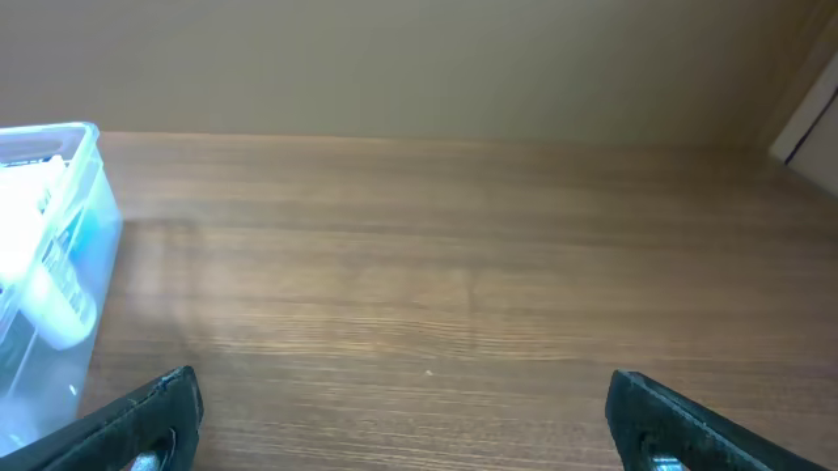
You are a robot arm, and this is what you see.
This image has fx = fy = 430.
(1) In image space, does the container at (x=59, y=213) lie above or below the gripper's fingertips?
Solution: In the image, the container at (x=59, y=213) is above the gripper's fingertips.
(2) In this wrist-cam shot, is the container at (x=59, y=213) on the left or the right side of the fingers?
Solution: Pretty sure it's left.
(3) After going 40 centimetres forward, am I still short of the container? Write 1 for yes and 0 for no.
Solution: 0
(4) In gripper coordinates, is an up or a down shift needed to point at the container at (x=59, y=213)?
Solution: Move the gripper down.
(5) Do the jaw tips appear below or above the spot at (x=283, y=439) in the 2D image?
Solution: The jaw tips appear above the spot at (x=283, y=439) in the 2D image.
